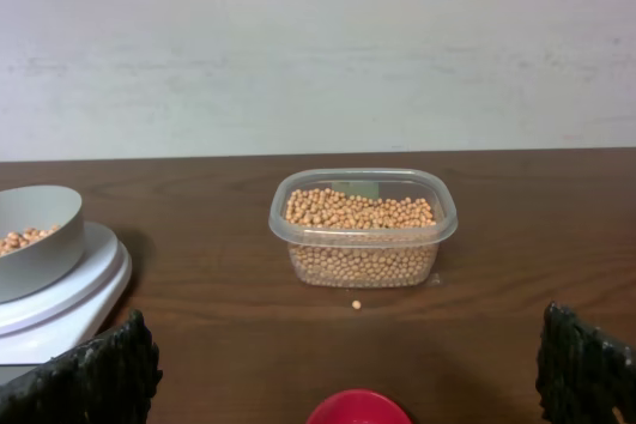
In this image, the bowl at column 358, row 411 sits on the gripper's right.
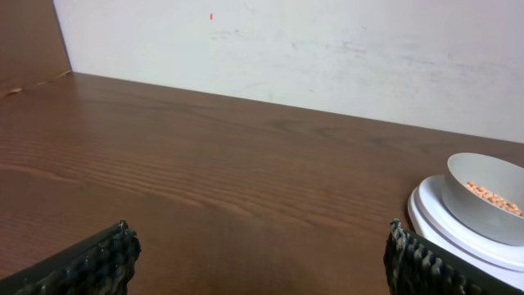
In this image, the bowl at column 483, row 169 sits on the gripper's right.
